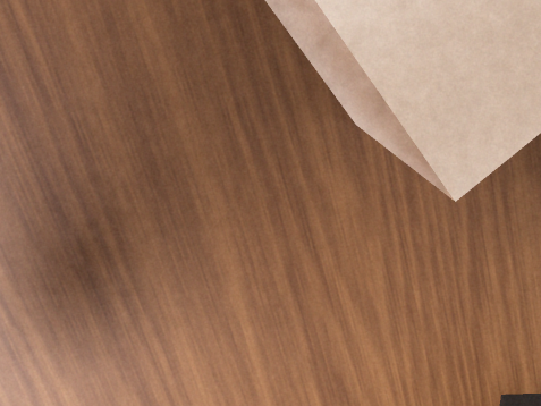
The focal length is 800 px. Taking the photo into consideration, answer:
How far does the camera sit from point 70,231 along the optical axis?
0.12 meters

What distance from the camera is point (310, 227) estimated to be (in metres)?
0.14

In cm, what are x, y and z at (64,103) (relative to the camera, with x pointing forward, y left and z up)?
(11.8, 3.0, 1.5)

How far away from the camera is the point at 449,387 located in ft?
0.51

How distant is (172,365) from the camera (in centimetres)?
13.8

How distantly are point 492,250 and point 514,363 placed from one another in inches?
1.05

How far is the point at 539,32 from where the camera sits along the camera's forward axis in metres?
0.09

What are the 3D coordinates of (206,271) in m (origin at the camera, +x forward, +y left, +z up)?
(0.134, 0.011, -0.011)

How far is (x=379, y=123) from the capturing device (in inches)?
4.20

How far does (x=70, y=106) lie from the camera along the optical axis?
0.12 metres

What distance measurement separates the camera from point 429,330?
5.87 inches
